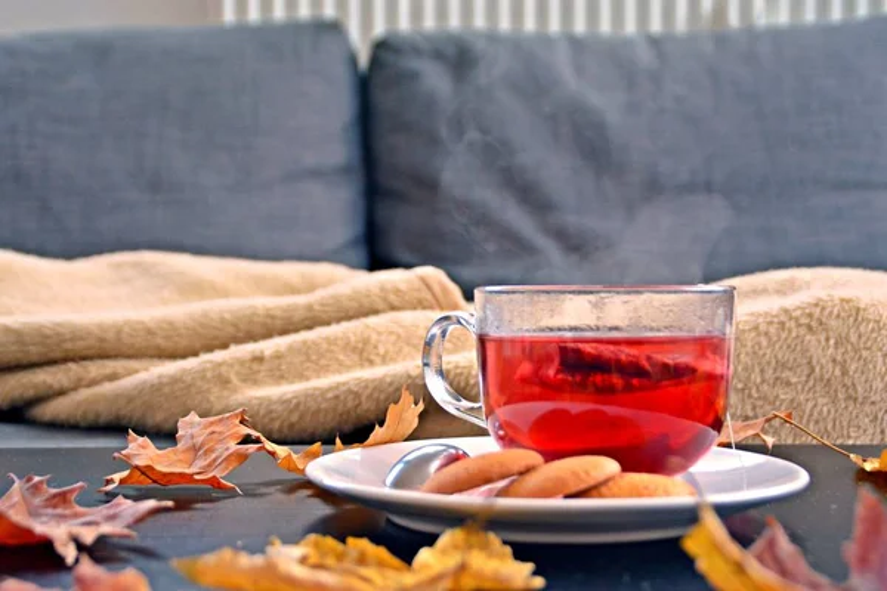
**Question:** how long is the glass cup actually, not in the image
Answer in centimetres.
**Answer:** About 11.3 centimetres.

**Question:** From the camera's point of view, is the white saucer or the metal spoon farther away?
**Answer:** The metal spoon.

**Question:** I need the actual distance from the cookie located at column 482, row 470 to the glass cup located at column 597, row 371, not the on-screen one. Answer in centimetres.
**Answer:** About 7.6 centimetres.

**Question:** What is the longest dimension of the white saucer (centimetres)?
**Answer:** About 16.1 centimetres.

